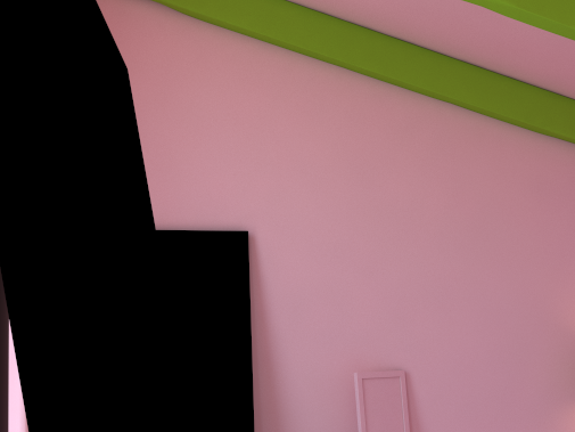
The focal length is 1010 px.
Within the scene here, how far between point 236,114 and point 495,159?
6.11ft

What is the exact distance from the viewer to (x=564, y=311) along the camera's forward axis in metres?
7.15

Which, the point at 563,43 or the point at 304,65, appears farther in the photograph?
the point at 304,65

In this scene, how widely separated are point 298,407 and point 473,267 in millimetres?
1564

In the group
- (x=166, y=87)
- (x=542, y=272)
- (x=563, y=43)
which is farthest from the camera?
(x=542, y=272)

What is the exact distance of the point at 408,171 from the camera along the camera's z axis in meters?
6.96

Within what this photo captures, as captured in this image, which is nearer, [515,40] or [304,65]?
[515,40]

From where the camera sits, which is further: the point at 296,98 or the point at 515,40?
the point at 296,98

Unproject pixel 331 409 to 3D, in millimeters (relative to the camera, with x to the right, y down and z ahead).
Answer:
(299, 1299, 6705)

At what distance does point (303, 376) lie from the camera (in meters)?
6.68

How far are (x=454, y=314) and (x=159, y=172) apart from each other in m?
2.24

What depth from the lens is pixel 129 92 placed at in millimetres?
1932

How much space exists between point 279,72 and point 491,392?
264 centimetres

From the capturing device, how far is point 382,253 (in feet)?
22.6

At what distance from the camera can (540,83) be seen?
7.02 metres

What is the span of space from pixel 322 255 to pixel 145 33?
6.08 feet

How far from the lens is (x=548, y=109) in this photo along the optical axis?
709 cm

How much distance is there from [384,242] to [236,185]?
1086 millimetres

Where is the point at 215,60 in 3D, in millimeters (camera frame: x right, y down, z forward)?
(-470, -1011, 6717)

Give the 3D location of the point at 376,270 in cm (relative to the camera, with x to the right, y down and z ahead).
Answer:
(60, 37, 685)

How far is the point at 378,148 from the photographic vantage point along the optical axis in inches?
273

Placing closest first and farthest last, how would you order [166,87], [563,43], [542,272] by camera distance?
[563,43] → [166,87] → [542,272]

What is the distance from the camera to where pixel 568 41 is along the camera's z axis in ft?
20.2
